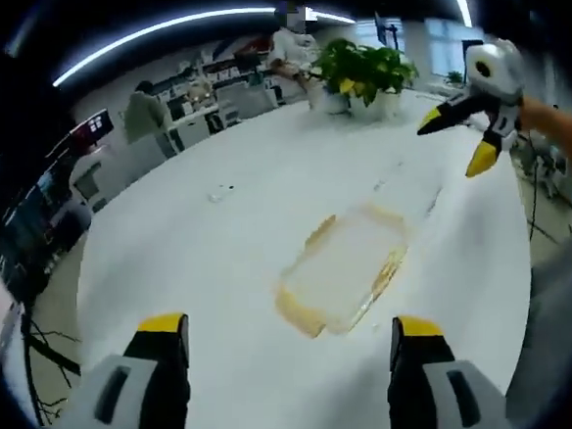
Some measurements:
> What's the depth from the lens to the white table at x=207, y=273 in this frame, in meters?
Roughly 0.279 m
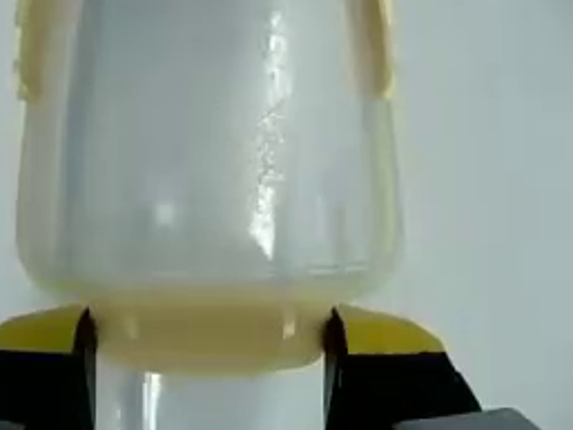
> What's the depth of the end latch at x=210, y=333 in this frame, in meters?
Roughly 0.127 m
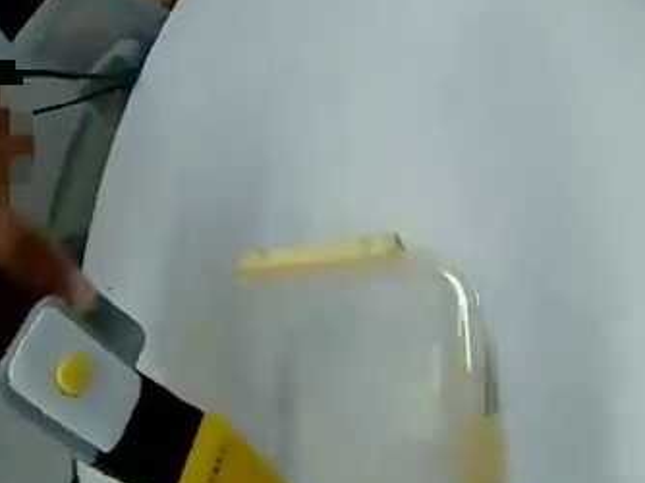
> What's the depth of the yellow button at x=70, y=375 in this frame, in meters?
Roughly 0.071 m
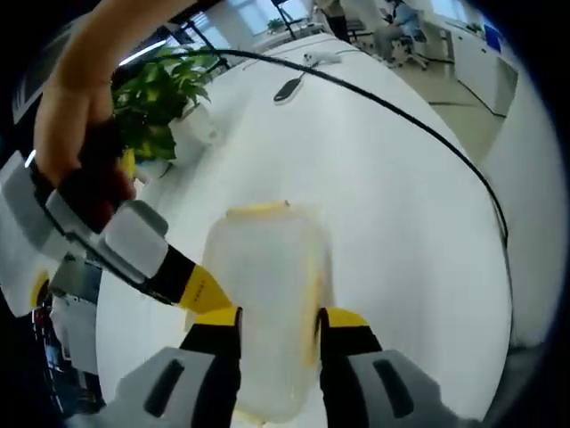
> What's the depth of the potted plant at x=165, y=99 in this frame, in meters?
Roughly 0.276 m
